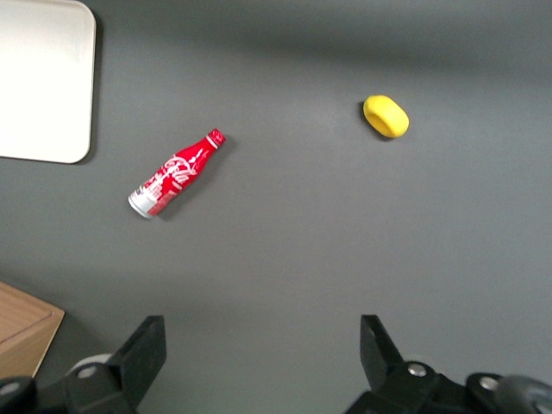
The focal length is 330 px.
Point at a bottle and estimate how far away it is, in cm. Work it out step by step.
Position in the image: (185, 166)
Endpoints: (136, 211), (221, 133)
Apparent size = √((221 − 136)² + (211 − 133)²) = 115 px
Actual size ≈ 19.0 cm
Depth = focal length × actual size / apparent size = 330 × 19.0 / 115 = 54.5 cm
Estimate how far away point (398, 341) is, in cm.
62.9
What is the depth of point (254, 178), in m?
0.596
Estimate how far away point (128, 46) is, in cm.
57.1
